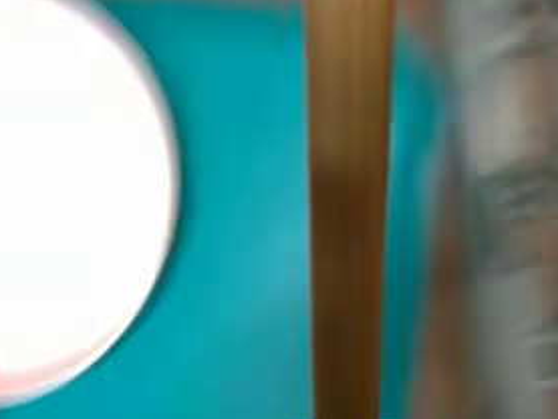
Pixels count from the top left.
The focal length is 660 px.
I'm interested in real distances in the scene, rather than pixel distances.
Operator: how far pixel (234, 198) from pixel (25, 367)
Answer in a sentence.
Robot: The distance is about 12.4 cm.
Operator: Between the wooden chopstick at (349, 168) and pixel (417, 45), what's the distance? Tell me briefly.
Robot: roughly 23.1 cm
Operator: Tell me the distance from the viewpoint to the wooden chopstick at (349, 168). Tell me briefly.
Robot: About 6.2 cm.
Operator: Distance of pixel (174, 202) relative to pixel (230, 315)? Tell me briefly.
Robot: 5.7 cm or so.
